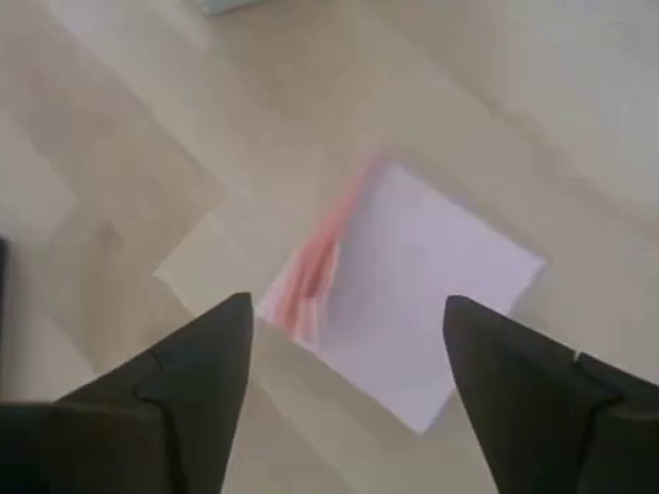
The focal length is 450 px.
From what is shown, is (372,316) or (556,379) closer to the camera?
(556,379)

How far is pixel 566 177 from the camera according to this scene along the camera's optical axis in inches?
6.58

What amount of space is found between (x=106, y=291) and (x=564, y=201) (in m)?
0.185

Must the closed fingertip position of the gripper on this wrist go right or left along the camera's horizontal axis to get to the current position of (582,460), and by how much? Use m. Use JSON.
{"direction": "right", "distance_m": 0.029}

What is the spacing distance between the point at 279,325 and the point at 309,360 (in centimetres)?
1.8

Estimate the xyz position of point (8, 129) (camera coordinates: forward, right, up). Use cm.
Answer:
(20.0, -14.8, 5.4)

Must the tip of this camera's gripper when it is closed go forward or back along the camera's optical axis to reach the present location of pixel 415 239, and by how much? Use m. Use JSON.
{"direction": "forward", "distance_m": 0.063}

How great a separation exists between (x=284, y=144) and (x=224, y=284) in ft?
0.203

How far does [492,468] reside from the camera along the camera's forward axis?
3.43 inches

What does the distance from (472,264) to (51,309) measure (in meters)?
0.176

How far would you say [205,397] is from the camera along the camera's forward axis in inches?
2.80

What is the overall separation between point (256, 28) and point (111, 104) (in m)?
0.072

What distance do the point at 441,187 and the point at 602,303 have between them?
0.230 feet

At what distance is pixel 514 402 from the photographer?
0.078m

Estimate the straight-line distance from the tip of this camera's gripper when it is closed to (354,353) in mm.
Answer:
65

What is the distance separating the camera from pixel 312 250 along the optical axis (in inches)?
6.96

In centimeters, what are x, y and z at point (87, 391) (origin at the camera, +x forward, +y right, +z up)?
(6.0, -3.3, -2.0)

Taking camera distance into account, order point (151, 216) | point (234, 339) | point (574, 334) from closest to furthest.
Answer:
1. point (234, 339)
2. point (574, 334)
3. point (151, 216)

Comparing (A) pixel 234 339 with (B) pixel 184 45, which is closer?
(A) pixel 234 339

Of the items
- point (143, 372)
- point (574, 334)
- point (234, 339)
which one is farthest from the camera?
point (574, 334)

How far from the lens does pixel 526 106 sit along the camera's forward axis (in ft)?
0.562

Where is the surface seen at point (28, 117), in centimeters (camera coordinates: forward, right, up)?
(19.9, -13.9, 6.0)

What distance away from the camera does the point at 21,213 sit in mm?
195

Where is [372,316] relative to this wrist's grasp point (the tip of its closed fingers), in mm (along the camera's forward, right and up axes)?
(62, 10, -8)

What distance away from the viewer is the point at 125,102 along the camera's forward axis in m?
0.193

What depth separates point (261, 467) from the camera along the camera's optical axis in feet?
0.563
